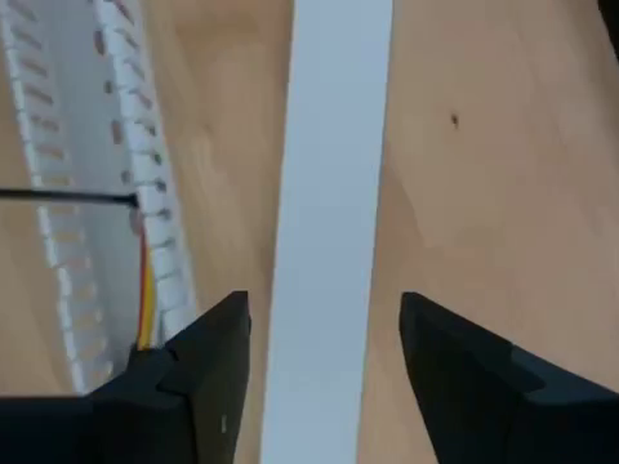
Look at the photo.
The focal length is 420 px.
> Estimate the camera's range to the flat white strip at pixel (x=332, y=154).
Approx. 23.2 centimeters
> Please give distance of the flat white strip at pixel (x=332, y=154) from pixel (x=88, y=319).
Approx. 16.7 centimeters
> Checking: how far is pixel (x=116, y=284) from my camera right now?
Approx. 23.1 centimeters
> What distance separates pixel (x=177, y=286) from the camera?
Approx. 22.7 centimeters
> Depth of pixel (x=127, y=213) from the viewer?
Approx. 23.1 centimeters
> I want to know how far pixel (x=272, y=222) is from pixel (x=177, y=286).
Approx. 6.4 centimeters
